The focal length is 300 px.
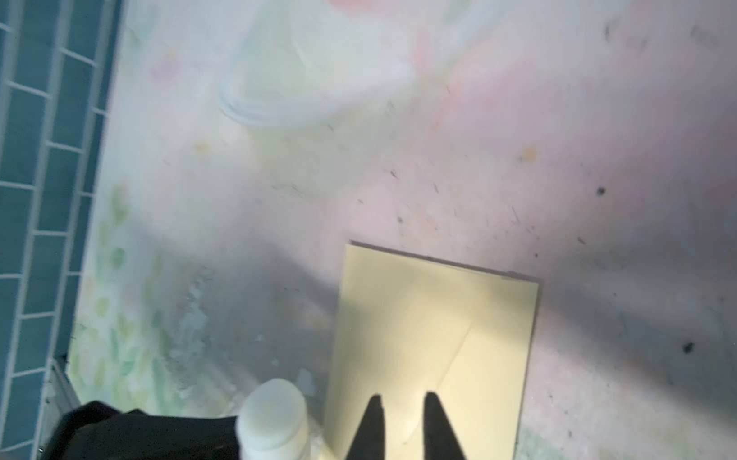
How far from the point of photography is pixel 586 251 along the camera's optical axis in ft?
0.389

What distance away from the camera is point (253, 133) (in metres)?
0.268

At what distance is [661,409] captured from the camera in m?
0.100

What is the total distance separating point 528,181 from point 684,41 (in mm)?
71

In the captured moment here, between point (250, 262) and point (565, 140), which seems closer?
point (565, 140)

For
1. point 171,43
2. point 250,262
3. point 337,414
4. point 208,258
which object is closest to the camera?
point 337,414

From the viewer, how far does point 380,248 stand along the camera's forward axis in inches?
7.17

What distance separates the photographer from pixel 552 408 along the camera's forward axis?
0.398ft

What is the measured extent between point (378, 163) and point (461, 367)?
0.116 m

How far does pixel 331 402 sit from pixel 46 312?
0.602 m

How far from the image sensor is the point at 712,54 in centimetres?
10.0

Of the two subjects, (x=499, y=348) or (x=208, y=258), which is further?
(x=208, y=258)

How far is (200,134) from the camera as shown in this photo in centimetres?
32.3

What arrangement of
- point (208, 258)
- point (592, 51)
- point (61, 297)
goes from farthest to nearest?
point (61, 297)
point (208, 258)
point (592, 51)

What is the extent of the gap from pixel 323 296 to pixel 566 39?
18.6 centimetres

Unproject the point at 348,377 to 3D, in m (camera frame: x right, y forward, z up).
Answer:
(-0.011, 0.187, -0.085)

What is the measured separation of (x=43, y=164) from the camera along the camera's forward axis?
1.638 ft

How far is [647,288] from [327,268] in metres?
0.166

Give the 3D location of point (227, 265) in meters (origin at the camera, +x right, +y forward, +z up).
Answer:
(-0.119, 0.276, -0.029)

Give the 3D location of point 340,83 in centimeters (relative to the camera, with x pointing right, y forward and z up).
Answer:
(-1.8, 21.2, 9.3)

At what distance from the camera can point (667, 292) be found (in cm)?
10.2

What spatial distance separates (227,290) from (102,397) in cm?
30.5

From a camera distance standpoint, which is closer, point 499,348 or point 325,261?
point 499,348
